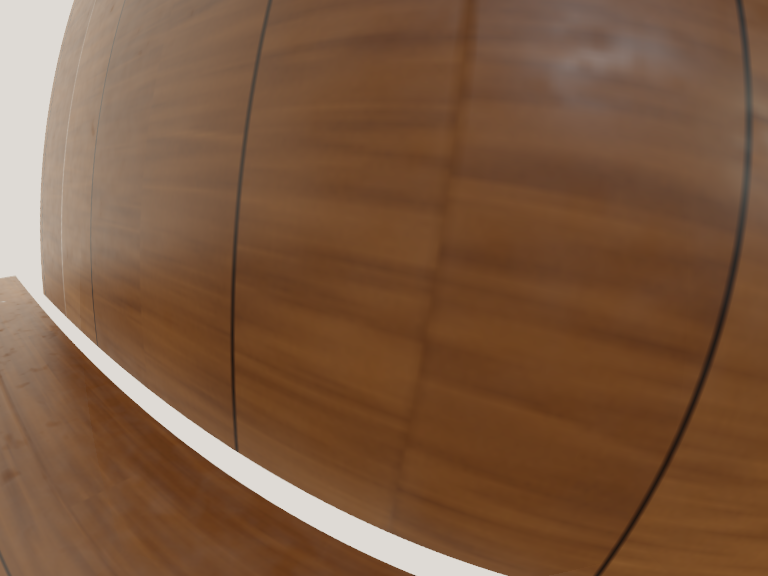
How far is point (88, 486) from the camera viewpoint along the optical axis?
0.393 metres

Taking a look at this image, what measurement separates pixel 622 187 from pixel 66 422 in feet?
2.864

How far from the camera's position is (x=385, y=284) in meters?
0.398

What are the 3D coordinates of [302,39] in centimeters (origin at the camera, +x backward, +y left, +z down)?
(-39.9, 10.0, -30.4)

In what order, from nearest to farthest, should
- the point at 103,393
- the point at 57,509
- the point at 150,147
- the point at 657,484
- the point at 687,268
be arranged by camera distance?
1. the point at 687,268
2. the point at 657,484
3. the point at 57,509
4. the point at 150,147
5. the point at 103,393

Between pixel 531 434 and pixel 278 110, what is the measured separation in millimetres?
464

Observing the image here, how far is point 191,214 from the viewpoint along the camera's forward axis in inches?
20.83

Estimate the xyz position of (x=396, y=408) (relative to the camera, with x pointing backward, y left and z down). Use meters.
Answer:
(-0.415, -0.014, 0.134)

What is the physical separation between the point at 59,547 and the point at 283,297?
45.3cm

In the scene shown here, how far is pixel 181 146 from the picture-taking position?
0.525 m

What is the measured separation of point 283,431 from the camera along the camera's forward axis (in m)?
0.505

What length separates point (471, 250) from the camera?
35.2cm

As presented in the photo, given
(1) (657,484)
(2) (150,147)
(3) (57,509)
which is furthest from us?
(2) (150,147)

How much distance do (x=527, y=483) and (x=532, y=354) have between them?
0.485 feet

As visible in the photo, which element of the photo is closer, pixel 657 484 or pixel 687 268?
pixel 687 268

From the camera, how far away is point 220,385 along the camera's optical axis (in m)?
0.555

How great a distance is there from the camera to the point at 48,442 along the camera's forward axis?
439 millimetres

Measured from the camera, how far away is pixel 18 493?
12.49 inches

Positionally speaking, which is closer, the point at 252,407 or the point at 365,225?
the point at 365,225

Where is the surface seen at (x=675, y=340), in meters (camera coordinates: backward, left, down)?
(-0.275, -0.260, 0.047)

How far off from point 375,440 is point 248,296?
0.247 metres

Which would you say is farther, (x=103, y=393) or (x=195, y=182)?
(x=103, y=393)

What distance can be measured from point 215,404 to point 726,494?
2.339 feet
